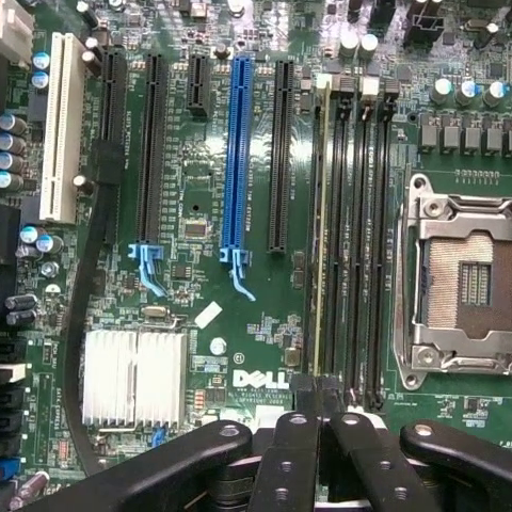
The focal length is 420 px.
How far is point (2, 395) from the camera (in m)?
0.190
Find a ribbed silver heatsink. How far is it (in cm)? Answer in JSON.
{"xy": [133, 376], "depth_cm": 19.0}
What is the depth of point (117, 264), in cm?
20.0
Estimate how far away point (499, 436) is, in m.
0.200
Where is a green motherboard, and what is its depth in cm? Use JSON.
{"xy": [244, 353], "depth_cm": 20.0}
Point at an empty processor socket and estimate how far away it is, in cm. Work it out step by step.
Location: (475, 282)
Edges: (472, 372), (479, 197)
Size in pixels = √((479 − 472)² + (372 − 197)²) = 175 px
Physical size ≈ 8.3 cm
Depth = focal length × physical size ÷ size in pixels = 420 × 8.3 ÷ 175 = 19.9 cm
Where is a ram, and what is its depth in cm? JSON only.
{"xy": [323, 236], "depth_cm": 19.8}
